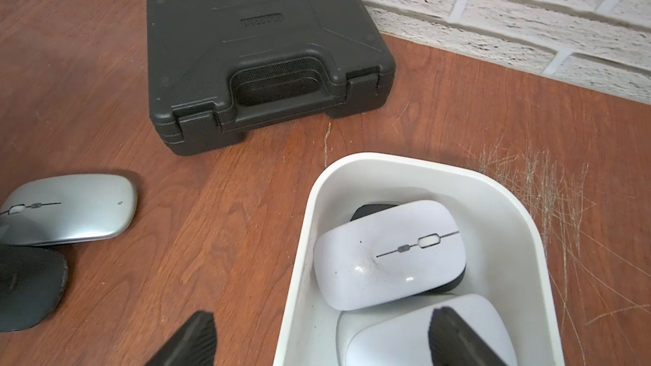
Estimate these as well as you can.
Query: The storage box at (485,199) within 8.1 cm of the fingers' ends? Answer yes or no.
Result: no
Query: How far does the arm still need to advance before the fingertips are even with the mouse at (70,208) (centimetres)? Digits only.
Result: 16.3
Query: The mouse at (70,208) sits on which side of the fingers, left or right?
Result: left
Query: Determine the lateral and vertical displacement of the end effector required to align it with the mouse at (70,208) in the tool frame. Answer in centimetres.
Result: left 23.6 and down 7.6
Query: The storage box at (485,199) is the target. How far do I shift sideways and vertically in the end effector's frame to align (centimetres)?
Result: right 12.6 and down 4.6
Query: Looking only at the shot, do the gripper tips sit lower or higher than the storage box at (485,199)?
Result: lower
